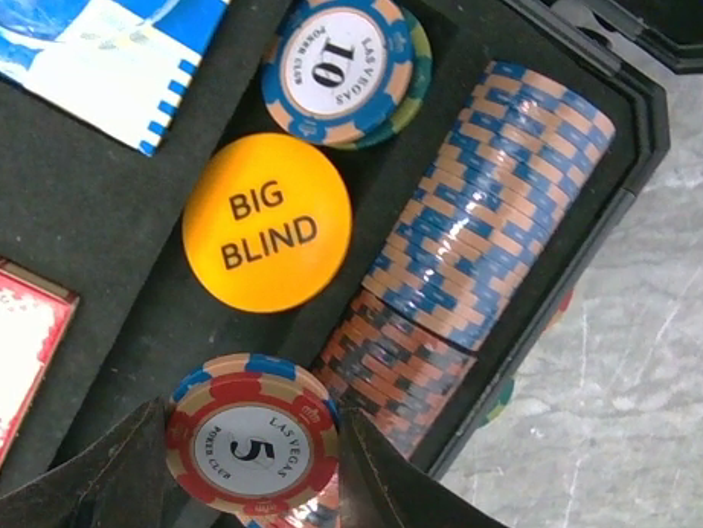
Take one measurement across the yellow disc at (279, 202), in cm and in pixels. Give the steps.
Real span: about 4.9 cm
Edges: (228, 304), (309, 143)
Apparent span = sqrt((309 - 228)^2 + (304 - 143)^2) = 180 px
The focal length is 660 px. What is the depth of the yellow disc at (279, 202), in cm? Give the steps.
Depth = focal length * real span / apparent span = 660 * 4.9 / 180 = 18.0 cm
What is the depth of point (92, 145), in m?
0.16
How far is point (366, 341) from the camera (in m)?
0.18
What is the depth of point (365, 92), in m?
0.16
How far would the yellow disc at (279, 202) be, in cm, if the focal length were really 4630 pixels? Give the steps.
Depth = focal length * real span / apparent span = 4630 * 4.9 / 180 = 126.0 cm
